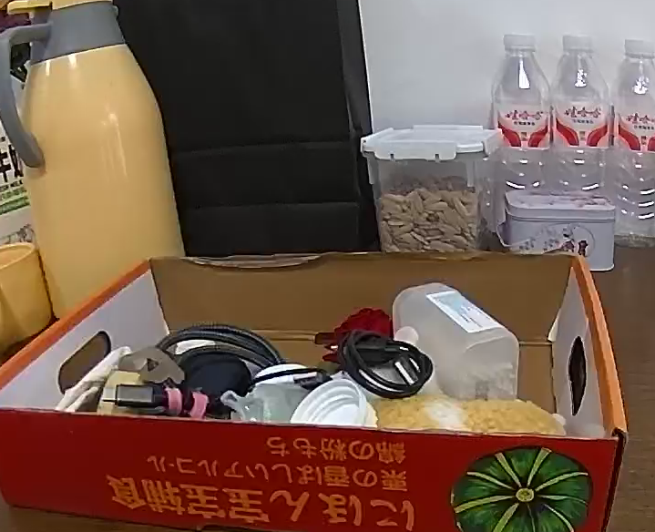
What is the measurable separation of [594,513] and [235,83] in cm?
53.8

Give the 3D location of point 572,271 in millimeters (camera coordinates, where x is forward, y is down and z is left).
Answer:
(441, -1, -165)

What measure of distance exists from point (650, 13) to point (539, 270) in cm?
39.8

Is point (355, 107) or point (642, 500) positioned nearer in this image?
point (642, 500)

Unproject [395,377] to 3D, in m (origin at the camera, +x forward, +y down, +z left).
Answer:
(0.310, 0.051, -0.032)

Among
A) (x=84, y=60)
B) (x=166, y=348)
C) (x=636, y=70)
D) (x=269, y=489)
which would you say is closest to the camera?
(x=269, y=489)

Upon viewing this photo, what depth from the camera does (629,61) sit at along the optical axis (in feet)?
2.111

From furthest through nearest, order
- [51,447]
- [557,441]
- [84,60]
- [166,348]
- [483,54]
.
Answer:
[483,54] > [84,60] > [166,348] > [51,447] > [557,441]

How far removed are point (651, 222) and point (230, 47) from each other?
465mm

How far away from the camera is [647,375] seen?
42.0 cm

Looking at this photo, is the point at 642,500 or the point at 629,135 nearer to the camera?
the point at 642,500

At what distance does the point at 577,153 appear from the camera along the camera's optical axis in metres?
0.659

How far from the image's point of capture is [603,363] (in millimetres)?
297

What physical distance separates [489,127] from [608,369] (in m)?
0.460

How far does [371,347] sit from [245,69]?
0.414 metres

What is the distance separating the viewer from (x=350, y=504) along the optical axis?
0.280 meters

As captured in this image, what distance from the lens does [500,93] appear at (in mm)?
678

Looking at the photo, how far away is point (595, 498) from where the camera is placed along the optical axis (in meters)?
0.249

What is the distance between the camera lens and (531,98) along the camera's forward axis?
665 mm

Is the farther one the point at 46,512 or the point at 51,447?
the point at 46,512

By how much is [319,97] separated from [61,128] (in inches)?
9.39

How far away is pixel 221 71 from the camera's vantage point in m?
0.661

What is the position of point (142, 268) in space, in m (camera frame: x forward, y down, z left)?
(0.511, -0.002, 0.141)
